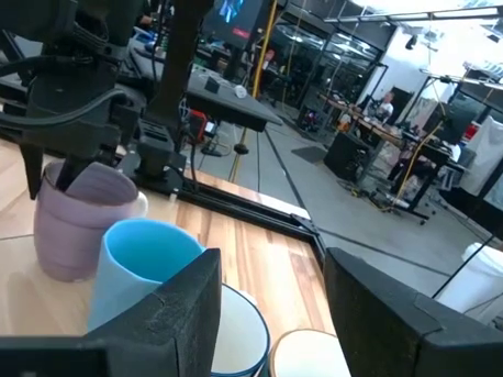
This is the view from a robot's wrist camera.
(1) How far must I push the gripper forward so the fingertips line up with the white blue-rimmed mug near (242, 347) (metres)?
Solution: 0.087 metres
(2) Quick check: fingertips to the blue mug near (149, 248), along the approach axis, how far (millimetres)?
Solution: 207 millimetres
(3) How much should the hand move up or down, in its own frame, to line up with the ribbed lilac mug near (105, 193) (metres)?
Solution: down by 0.069 metres
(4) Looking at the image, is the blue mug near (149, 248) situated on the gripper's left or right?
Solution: left
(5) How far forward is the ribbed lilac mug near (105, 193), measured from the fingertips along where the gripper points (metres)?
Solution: 0.255 metres
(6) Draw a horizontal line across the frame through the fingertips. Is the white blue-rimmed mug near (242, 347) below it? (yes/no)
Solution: yes
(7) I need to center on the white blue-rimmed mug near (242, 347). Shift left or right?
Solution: left
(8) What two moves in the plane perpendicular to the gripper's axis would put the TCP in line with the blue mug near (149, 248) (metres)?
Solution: left by 0.101 metres; down by 0.108 metres
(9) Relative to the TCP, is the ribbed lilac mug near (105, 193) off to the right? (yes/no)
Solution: no
